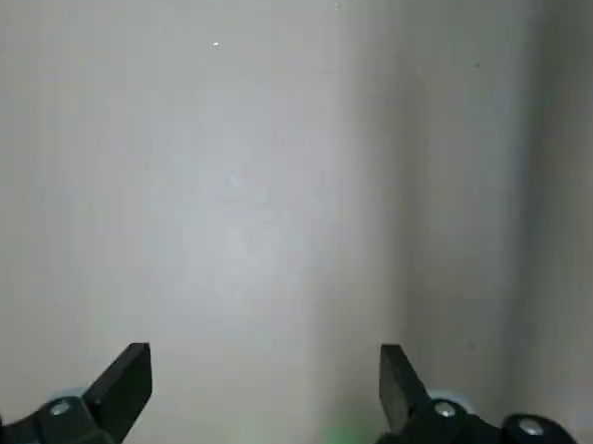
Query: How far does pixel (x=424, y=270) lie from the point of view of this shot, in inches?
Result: 22.3 inches
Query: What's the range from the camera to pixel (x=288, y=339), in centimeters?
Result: 60.9 centimeters
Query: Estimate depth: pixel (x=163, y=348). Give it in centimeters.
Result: 62.5 centimeters
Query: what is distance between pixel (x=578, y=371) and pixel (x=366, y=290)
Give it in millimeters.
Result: 352 millimeters
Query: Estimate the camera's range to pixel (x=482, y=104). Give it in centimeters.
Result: 50.4 centimeters
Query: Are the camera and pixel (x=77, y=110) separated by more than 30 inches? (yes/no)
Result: no
